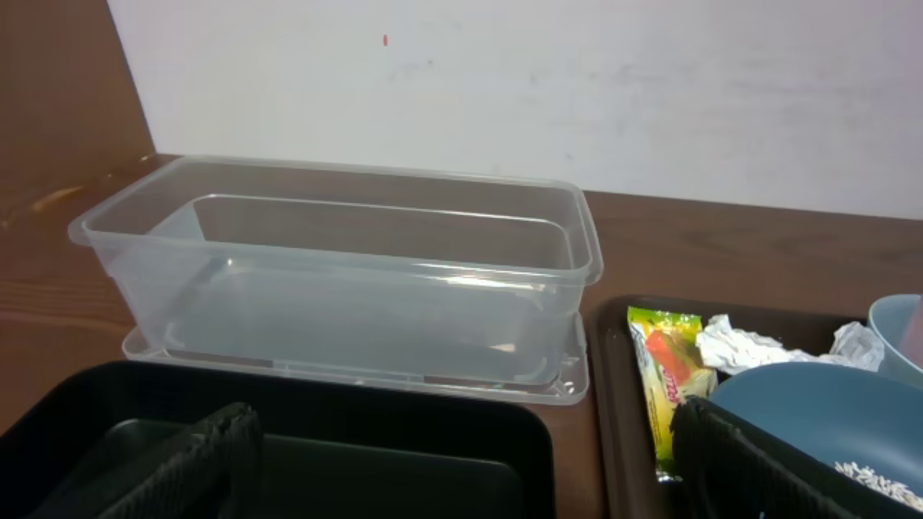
Give the horizontal offset in the image from the fingertips to the large dark blue bowl at (x=844, y=413). -> 0.22 m right
What distance lies between the black tray at (x=377, y=453) and the tips of the gripper? -> 0.20 m
How far is the large dark blue bowl at (x=844, y=413) beyond where the jaws currently end, along the gripper axis? -> 0.14 m
